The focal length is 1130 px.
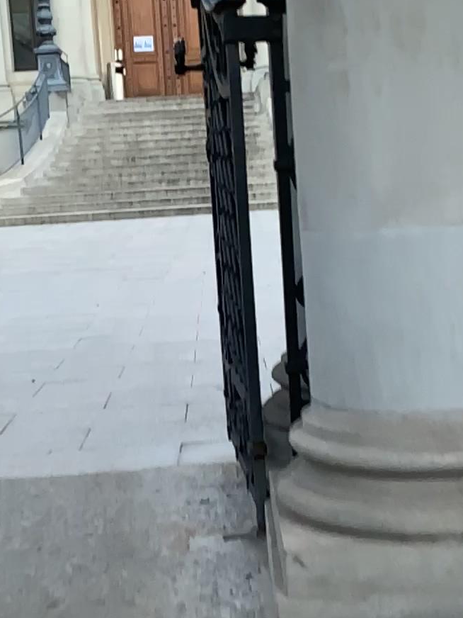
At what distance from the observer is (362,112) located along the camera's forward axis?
1728mm

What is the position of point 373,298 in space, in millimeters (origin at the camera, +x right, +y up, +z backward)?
(221, 16, -1758)

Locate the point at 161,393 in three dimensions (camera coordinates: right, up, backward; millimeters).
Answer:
(-246, -297, -3945)

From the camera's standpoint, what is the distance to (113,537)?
94.5 inches

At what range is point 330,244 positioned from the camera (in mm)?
1802

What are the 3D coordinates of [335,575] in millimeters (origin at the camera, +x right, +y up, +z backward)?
(163, -412, -1749)

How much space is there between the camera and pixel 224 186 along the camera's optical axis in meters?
2.29

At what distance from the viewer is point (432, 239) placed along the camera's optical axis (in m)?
1.74

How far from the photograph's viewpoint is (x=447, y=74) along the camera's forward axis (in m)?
1.72

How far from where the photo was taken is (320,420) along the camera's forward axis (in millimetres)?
1877

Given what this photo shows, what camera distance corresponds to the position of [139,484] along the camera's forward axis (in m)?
2.90

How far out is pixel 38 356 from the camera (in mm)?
4558
